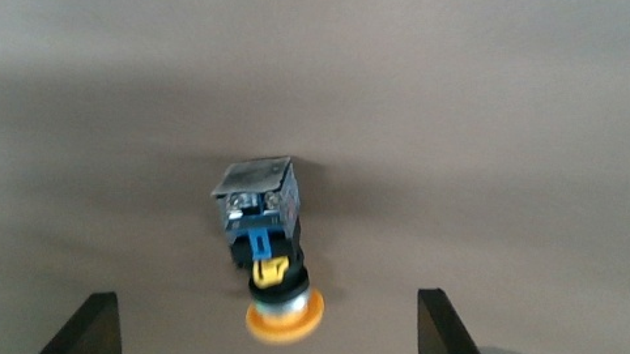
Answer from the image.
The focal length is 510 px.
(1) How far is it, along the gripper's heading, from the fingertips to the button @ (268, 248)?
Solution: 5.3 centimetres
